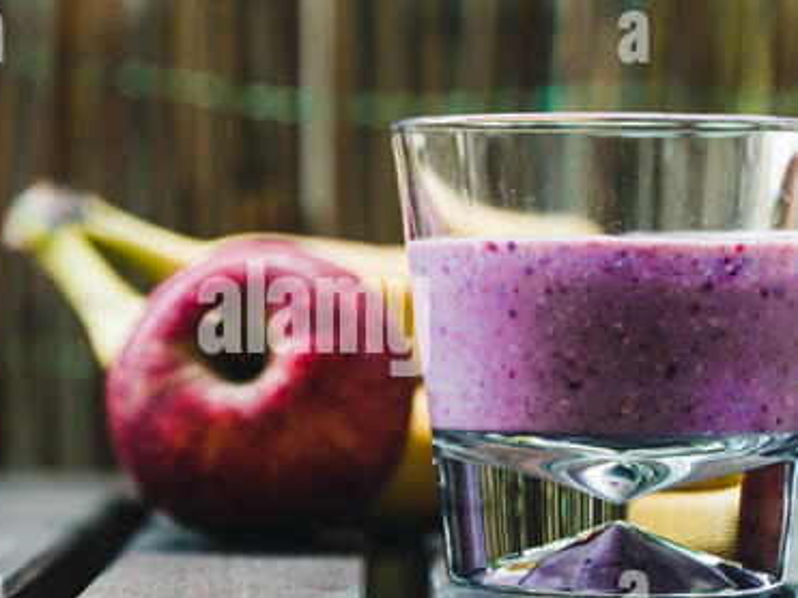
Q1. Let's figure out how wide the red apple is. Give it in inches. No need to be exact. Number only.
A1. 3

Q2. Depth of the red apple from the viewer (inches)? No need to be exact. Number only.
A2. 23

